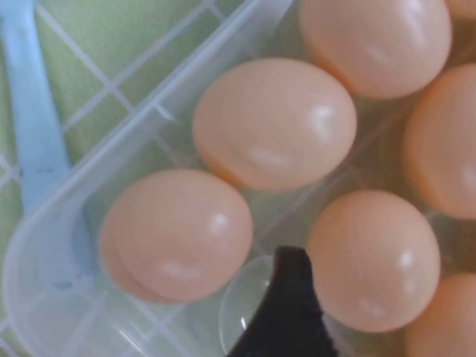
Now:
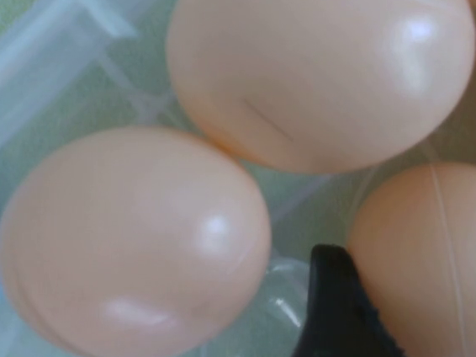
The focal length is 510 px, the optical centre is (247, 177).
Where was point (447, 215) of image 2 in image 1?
[363, 217]
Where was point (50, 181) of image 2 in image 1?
[135, 202]
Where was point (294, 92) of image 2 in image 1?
[265, 147]
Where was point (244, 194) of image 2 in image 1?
[242, 208]
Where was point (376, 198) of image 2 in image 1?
[326, 212]
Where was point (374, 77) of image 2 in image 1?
[306, 137]
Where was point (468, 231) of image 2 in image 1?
[375, 225]
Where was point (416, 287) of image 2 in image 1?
[347, 260]
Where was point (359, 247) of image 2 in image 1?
[316, 242]
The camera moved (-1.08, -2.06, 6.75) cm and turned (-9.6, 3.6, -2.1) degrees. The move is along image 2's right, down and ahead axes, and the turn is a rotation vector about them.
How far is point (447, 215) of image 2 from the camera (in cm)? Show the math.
In image 1: (363, 217)
Lens distortion: small
Without the rotation = (363, 217) rotated by (9.6, -3.6, 2.1) degrees = (330, 135)
Disparity in x = 330 − 447 = -117 px
Pixels from centre = 330 − 247 = 83 px
Depth = (focal length × move right − pixels from centre × move ahead) ÷ disparity = (510 × (-1.08) − 83 × 6.75) ÷ (-117) = (-550.8 − 560.25) ÷ (-117) = -1111.05 ÷ (-117) = 9.5 cm
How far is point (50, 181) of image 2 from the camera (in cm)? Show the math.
In image 1: (135, 202)
Lens distortion: small
Without the rotation = (135, 202) rotated by (9.6, -3.6, 2.1) degrees = (101, 111)
Disparity in y = 111 − 181 = -70 px
Pixels from centre = 111 − 177 = -66 px
Depth = (focal length × move down − pixels from centre × move ahead) ÷ disparity = (510 × (-2.06) − (-66) × 6.75) ÷ (-70) = (-1050.6 − (-445.5)) ÷ (-70) = -605.1 ÷ (-70) = 8.6 cm
